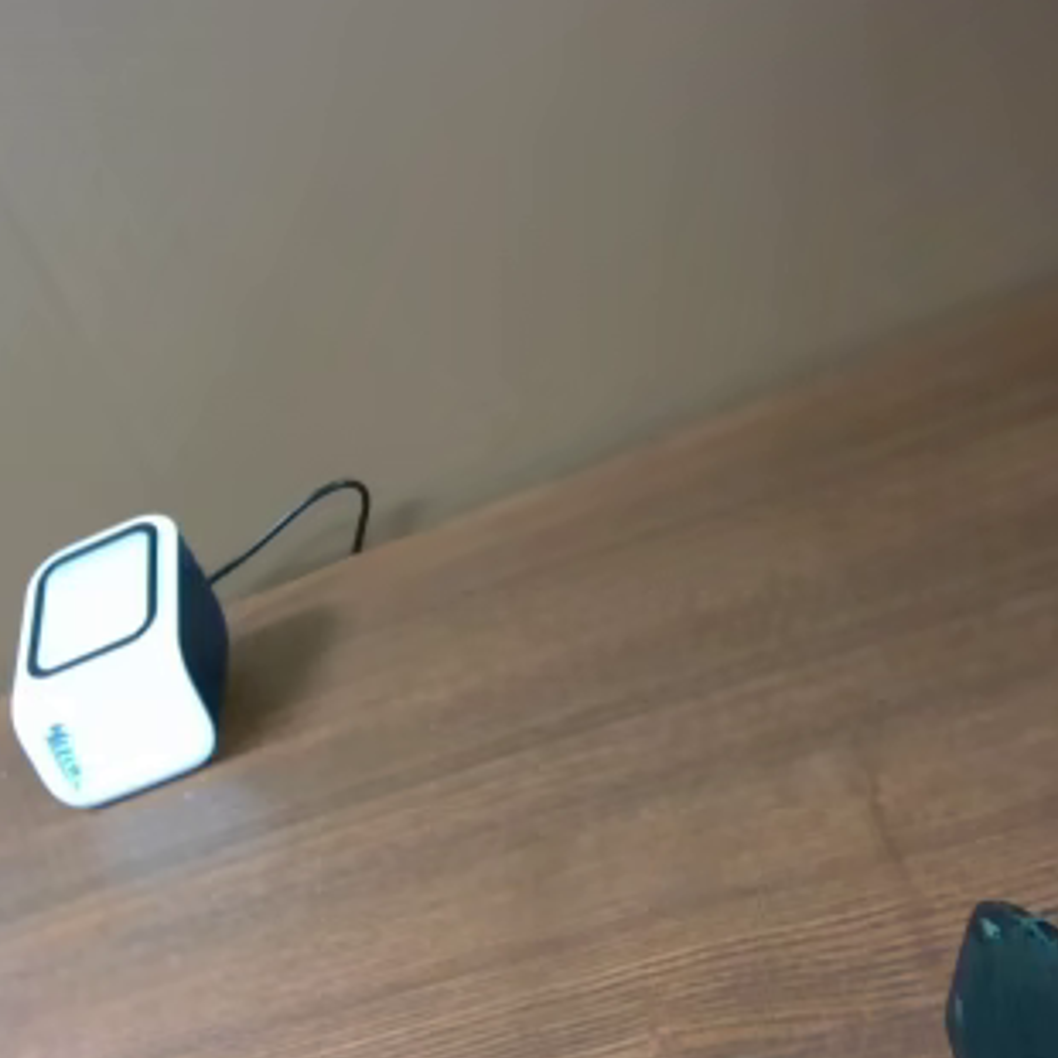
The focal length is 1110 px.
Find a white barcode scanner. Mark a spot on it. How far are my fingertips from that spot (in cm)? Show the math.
Where the fingertips would meet: pixel (417, 951), depth ≈ 9.5 cm
White barcode scanner: pixel (124, 619), depth ≈ 52.2 cm
Ahead = object depth - fingertip depth = 52.2 - 9.5 = 42.7 cm
Right of the fingertips ≈ -13.9 cm
Down from the fingertips ≈ 0.0 cm
Straight-line distance = sqrt(ahead^2 + right^2 + down^2) = sqrt(42.7^2 + (-13.9)^2 + 0.0^2) = 44.9 cm
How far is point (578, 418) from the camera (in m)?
0.638
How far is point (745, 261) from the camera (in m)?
0.598
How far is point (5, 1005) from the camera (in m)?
0.424
